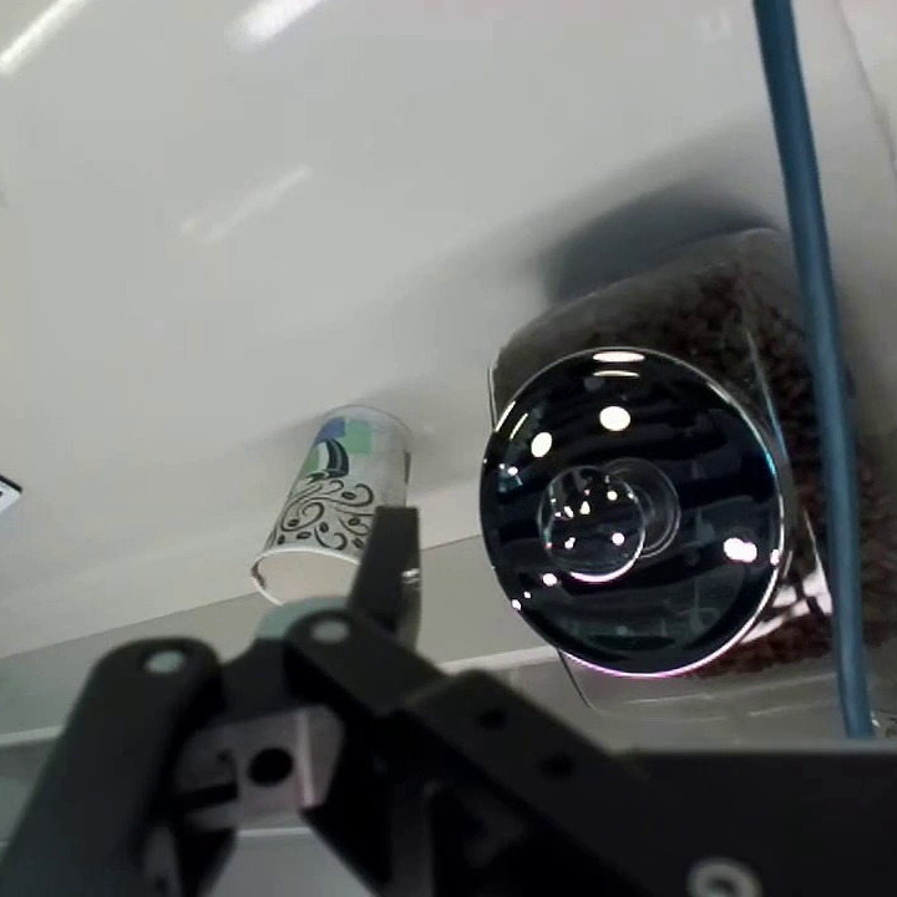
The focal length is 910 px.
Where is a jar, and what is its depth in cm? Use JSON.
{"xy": [652, 500], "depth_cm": 33.0}
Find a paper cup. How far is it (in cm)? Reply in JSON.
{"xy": [353, 475], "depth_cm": 53.2}
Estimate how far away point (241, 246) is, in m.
0.477
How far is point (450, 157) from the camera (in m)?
0.414
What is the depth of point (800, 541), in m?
0.333
